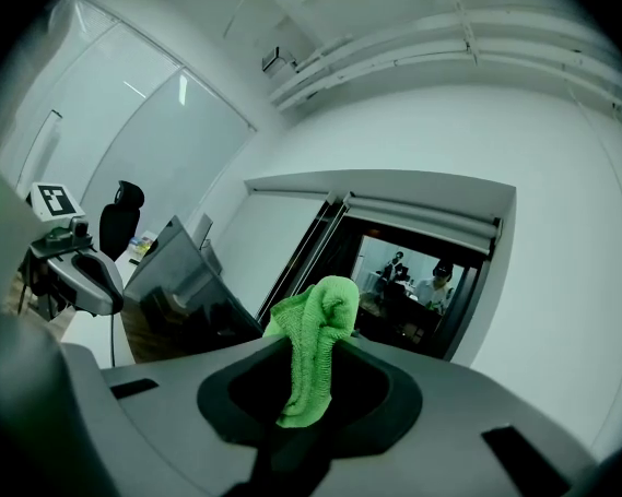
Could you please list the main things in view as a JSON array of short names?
["green cloth", "black office chair", "dark screen", "window with a blind", "ceiling pipes"]
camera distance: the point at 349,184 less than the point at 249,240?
yes
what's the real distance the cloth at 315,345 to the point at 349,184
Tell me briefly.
Around 0.87 m, point to point.
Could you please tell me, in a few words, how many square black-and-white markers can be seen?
One marker
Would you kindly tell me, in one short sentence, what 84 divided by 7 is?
84 divided by 7 is 12.
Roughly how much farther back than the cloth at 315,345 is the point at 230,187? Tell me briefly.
1.68 m, approximately.
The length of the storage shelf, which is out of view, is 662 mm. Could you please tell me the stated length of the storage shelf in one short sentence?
The storage shelf is 662 mm long.
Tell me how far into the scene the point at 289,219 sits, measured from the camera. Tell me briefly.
Close to 1.15 m.
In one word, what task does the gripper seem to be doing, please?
Grasping
